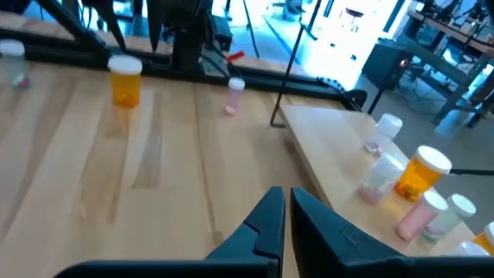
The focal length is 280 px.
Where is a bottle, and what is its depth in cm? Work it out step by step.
Pixel: (462, 209)
Opposite edges: (423, 232), (469, 200)
Span in pixels = sqrt((469 - 423)^2 + (232 - 200)^2) = 56 px
Physical span ≈ 6.1 cm
Depth = focal length * physical span / span in pixels = 280 * 6.1 / 56 = 30.5 cm
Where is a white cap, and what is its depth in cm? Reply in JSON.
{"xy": [124, 64], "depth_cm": 41.5}
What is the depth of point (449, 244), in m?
0.337
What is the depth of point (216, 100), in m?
0.532
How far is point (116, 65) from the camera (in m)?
0.409
